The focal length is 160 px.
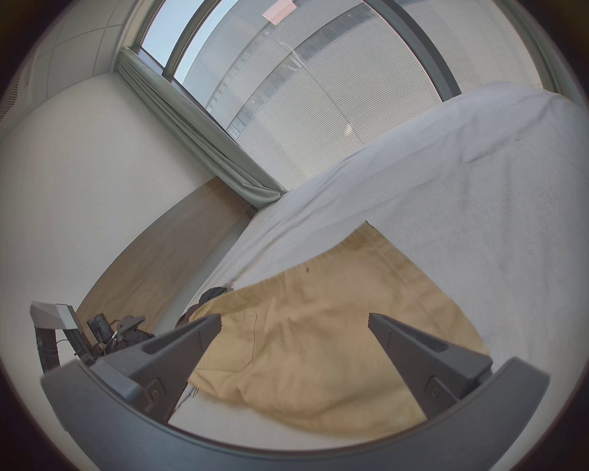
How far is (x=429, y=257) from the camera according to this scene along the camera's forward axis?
0.513ft

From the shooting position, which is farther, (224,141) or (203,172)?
(203,172)

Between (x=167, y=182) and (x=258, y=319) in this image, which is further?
(x=167, y=182)

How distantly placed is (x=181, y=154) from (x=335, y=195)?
4.367ft

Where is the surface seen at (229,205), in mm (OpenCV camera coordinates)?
(-516, -244, 1214)

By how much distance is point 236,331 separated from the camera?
0.907 feet

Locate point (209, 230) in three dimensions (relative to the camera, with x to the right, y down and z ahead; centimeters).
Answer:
(-58.8, -4.1, 103.3)

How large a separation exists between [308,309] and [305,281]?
0.182ft

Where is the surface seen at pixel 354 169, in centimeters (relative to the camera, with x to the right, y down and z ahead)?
(23.7, -26.3, 57.5)

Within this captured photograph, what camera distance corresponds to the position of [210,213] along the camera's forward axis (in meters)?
1.077

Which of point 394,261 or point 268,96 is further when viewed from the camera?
point 268,96

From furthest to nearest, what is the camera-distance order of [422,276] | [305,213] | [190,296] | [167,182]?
[167,182] > [190,296] > [305,213] > [422,276]

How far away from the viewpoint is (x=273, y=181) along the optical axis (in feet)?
3.785

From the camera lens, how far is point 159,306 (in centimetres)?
65.3

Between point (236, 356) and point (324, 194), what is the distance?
1.805 ft

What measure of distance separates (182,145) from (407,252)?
1633 mm

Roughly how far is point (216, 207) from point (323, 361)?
1.212m

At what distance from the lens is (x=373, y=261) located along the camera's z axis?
0.691 ft

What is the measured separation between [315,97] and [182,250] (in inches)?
49.85

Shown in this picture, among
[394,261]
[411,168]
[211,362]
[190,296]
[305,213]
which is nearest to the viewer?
[394,261]

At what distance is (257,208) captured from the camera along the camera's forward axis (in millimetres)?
1345

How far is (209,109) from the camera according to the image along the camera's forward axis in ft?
3.205

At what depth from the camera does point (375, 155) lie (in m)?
0.529
